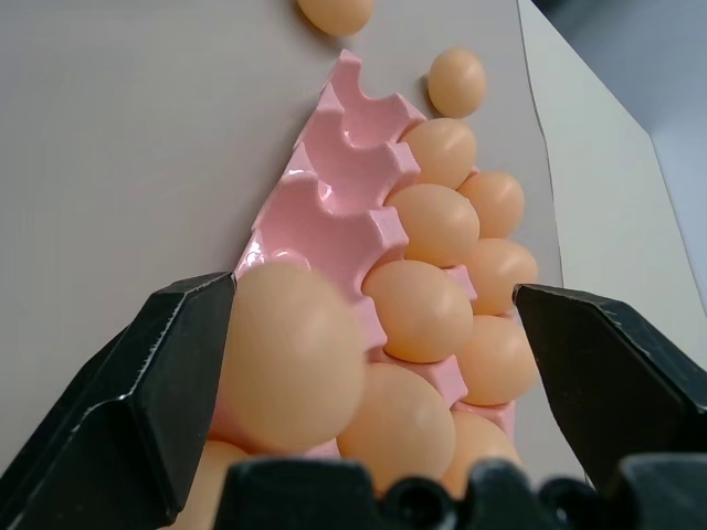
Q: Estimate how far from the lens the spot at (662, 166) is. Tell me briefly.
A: About 71 cm from the camera.
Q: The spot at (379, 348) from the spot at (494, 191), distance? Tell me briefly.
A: Roughly 13 cm.
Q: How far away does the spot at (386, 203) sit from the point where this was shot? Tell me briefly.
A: About 20 cm.
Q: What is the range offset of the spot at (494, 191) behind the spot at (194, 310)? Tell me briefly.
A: Looks like 16 cm.
